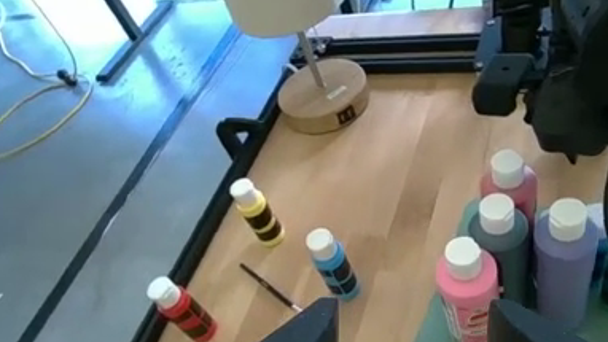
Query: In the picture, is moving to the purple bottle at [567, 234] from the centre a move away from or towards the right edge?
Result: Towards
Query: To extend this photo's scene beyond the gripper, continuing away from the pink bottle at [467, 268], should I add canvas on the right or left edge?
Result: Left
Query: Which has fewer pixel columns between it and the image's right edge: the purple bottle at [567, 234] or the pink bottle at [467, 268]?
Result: The purple bottle
